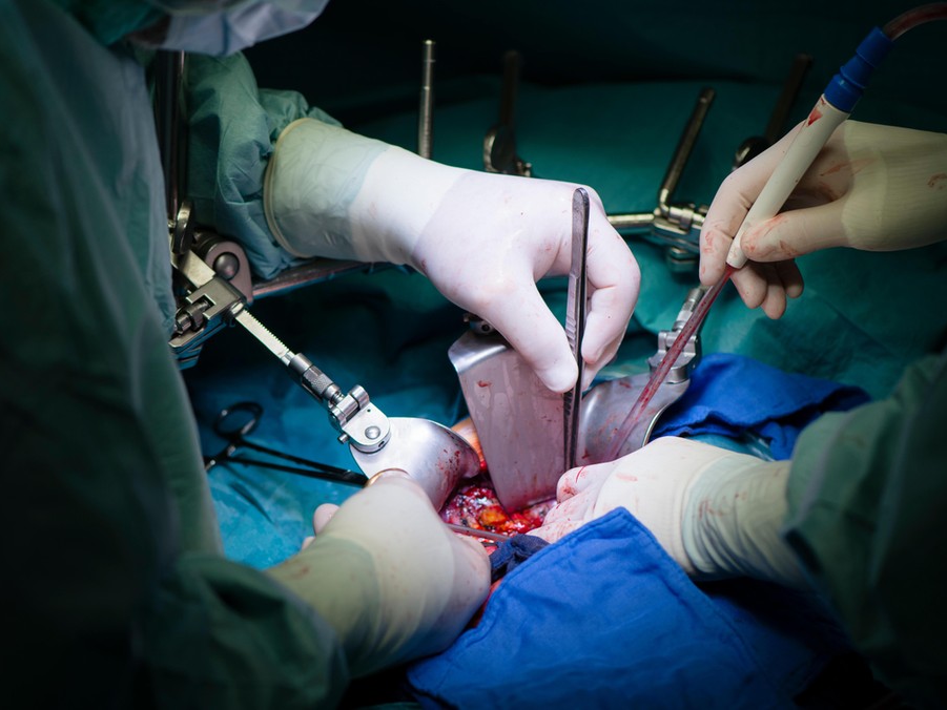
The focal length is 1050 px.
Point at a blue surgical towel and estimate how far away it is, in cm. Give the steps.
Location: (752, 401)
Edges: (663, 412), (868, 399)
Span in the image = √((868 − 663)² + (412 − 399)²) = 205 px
True span ≈ 12.6 cm
Distance = focal length × true span ÷ span in the image = 1050 × 12.6 ÷ 205 = 64.5 cm
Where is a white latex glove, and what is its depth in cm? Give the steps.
Location: (453, 237)
Edges: (271, 159), (630, 313)
Span in the image = √((630 − 271)² + (313 − 159)²) = 391 px
True span ≈ 23.4 cm
Distance = focal length × true span ÷ span in the image = 1050 × 23.4 ÷ 391 = 62.8 cm
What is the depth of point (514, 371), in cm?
64.1
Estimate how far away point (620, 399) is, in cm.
66.6
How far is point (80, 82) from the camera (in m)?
0.416
